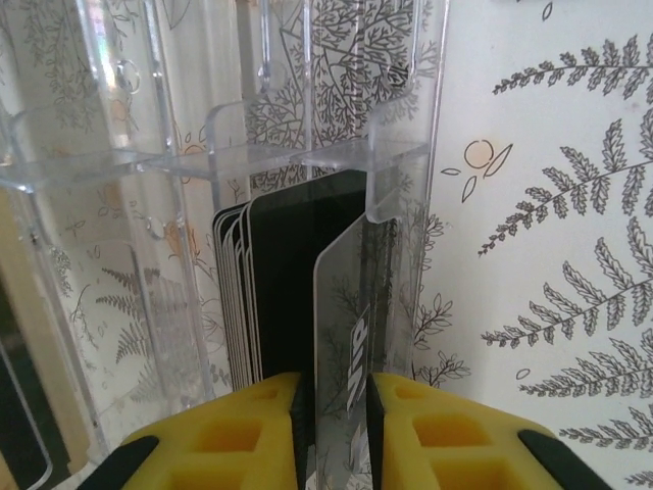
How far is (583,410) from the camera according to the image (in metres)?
0.12

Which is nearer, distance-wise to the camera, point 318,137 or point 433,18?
point 433,18

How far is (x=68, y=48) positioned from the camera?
0.532 feet

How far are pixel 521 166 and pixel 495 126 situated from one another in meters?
0.01

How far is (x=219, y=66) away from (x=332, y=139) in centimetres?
4.7

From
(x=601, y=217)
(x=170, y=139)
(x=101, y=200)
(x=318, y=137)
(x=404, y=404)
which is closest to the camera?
(x=404, y=404)

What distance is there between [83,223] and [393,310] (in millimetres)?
169

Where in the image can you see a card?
(343, 305)

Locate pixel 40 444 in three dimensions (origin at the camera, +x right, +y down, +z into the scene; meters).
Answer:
(-0.067, 0.046, 0.091)

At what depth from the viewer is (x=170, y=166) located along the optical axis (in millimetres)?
159

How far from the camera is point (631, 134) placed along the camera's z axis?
3.44 inches

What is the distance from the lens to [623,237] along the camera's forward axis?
0.10 metres

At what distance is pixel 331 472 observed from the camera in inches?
3.94

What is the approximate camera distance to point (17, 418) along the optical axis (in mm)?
87

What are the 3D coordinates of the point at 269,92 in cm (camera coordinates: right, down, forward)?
(-1.9, -4.9, 12.6)

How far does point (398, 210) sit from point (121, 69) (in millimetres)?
121

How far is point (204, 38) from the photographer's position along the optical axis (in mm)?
130

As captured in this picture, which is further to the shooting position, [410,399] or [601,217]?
[601,217]
